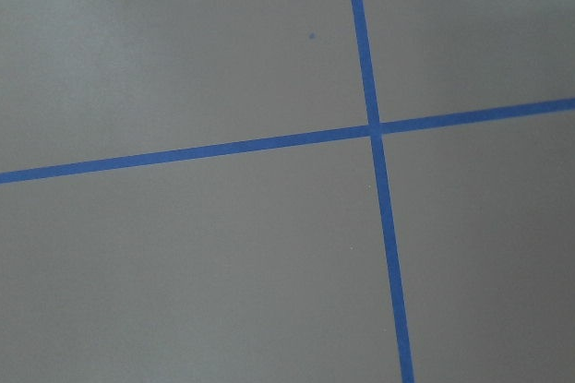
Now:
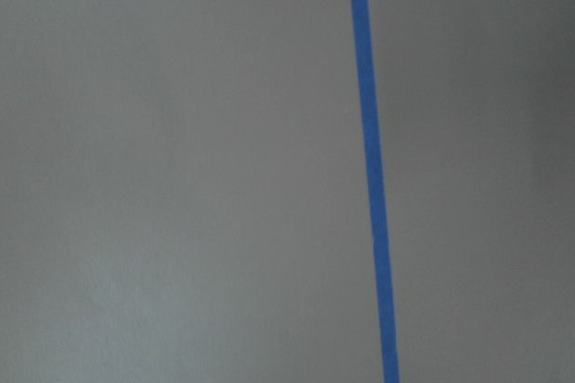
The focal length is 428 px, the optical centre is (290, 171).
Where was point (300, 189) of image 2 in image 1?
[343, 379]
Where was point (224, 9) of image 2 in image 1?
[294, 241]
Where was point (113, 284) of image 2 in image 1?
out of view
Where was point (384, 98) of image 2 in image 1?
[409, 314]
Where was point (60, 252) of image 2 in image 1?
out of view
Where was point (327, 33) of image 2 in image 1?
[367, 264]
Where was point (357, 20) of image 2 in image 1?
[390, 256]
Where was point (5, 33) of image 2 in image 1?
[135, 246]
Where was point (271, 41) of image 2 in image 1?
[327, 266]
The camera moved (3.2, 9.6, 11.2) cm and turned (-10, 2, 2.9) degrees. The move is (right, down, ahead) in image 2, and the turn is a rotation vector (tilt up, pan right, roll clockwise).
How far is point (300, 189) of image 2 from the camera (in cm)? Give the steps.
Match in image 1: (343, 379)
Lens distortion: small
Corrected for the turn = (343, 379) rotated by (10, -2, -2.9) degrees = (333, 290)
Shift in y = 290 - 189 = 101 px
Pixels from centre = 290 - 171 = 119 px
Depth = (focal length * move down - pixels from centre * move ahead) / shift = (428 * 9.6 - 119 * 11.2) / 101 = (4108.8 - 1332.8) / 101 = 2776 / 101 = 27.5 cm
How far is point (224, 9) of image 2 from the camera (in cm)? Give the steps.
Match in image 1: (294, 241)
Lens distortion: small
Corrected for the turn = (294, 241) rotated by (10, -2, -2.9) degrees = (281, 166)
Shift in y = 166 - 9 = 157 px
Pixels from centre = 166 - 171 = -5 px
Depth = (focal length * move down - pixels from centre * move ahead) / shift = (428 * 9.6 - (-5) * 11.2) / 157 = (4108.8 - (-56)) / 157 = 4164.8 / 157 = 26.5 cm
